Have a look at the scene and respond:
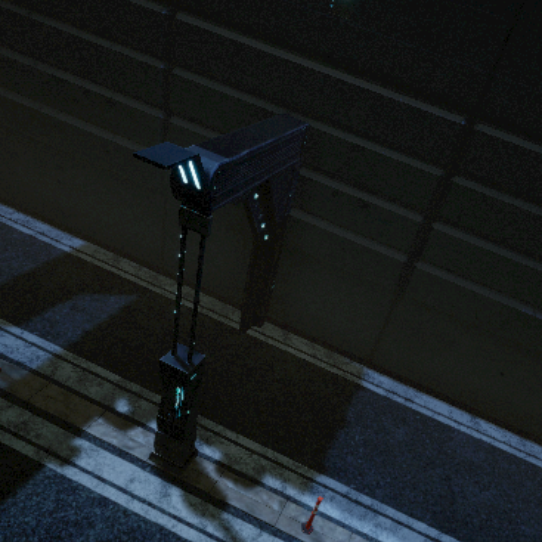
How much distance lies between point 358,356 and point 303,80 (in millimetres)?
6286

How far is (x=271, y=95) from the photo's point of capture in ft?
31.7

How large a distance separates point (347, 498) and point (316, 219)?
226 inches

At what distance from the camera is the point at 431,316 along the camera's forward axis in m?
10.2

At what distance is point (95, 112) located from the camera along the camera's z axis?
11.7m

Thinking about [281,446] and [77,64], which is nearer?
[281,446]

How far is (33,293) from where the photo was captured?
11.5 meters

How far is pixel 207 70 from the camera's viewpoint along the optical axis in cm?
1005

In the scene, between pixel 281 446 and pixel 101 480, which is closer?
pixel 101 480

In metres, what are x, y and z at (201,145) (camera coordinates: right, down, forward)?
(-0.94, -1.72, 7.21)

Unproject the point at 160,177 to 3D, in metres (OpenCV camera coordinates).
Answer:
(-2.48, -2.05, 11.72)

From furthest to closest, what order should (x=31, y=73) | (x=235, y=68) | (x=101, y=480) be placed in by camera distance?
(x=31, y=73) → (x=235, y=68) → (x=101, y=480)

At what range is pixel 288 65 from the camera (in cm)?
928

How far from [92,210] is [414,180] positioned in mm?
8475

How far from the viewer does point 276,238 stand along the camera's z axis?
34.7 ft

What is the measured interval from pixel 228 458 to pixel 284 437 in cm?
121

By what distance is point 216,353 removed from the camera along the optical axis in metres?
10.8

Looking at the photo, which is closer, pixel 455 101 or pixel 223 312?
pixel 455 101

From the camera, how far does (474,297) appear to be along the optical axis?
30.7 ft

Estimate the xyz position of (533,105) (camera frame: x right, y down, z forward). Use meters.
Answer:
(4.41, -2.73, 7.88)

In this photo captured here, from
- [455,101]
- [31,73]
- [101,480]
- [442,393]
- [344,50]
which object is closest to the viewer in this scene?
[101,480]

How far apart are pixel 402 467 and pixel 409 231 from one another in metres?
4.78

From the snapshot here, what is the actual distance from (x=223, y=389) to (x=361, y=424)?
9.95 ft
